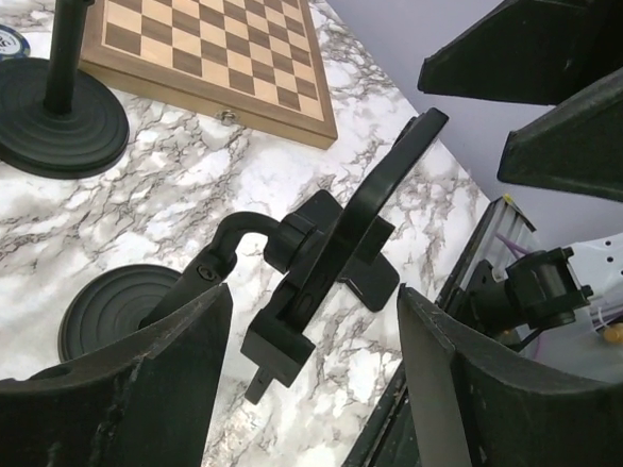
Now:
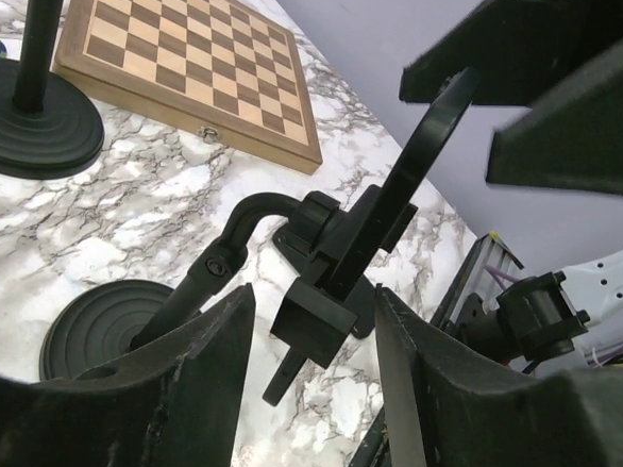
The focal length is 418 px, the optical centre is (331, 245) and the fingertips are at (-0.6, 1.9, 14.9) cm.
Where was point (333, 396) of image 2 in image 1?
[350, 366]
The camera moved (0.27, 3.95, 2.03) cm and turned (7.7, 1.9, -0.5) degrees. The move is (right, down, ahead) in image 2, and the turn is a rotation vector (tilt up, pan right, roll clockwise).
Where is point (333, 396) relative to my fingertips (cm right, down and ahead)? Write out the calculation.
Match in image 1: (350, 366)
Lens distortion: small
Corrected for the turn = (350, 366) rotated by (-7.7, -1.9, 0.5) degrees = (335, 430)
Parallax in y = 430 - 396 = 34 px
Pixels from centre = 430 - 245 = 185 px
Depth = (focal length * move down - pixels from centre * move ahead) / parallax = (418 * 3.95 - 185 * 2.03) / 34 = (1651.1 - 375.55) / 34 = 1275.55 / 34 = 37.5 cm
Right of the camera = (x - centre x) * depth / focal length = (333 - 331) * 37.5 / 418 = 0.2 cm
Down from the camera = (y - centre y) * depth / focal length = (396 - 245) * 37.5 / 418 = 13.5 cm
From the fingertips = (right, down, depth) - fingertips = (0.2, 13.5, 37.5) - (-0.6, 1.9, 14.9) = (0.8, 11.6, 22.6) cm
Between the fingers? no
